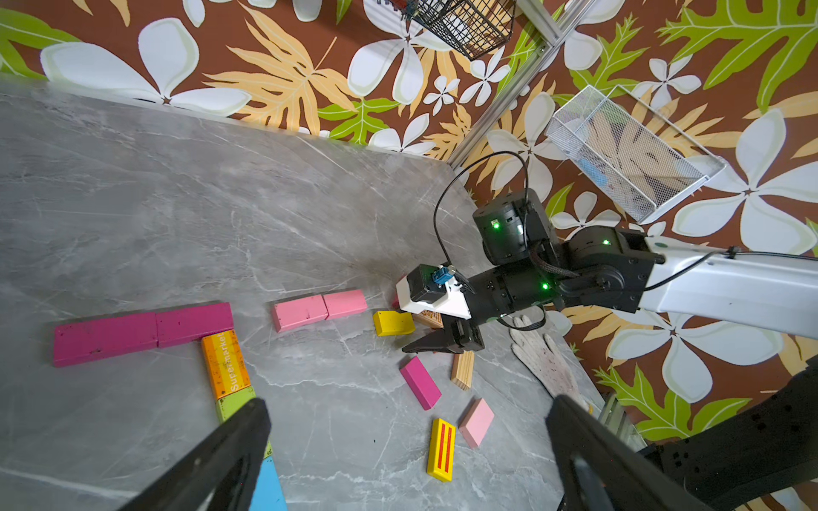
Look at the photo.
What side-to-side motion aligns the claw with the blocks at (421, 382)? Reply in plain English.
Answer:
With respect to the gripper tips, the lateral displacement of the blocks at (421, 382) is 1.9cm right.
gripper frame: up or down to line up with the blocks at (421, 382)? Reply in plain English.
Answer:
In gripper coordinates, the vertical direction toward the blocks at (421, 382) is down.
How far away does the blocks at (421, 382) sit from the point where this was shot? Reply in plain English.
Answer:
Seen from the camera, the blocks at (421, 382) lie at a depth of 38.9cm.
